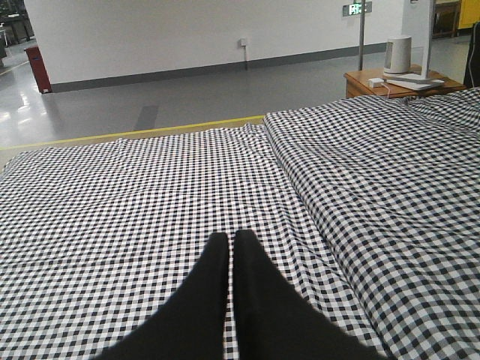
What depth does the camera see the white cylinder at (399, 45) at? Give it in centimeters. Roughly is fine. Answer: Its depth is about 180 cm.
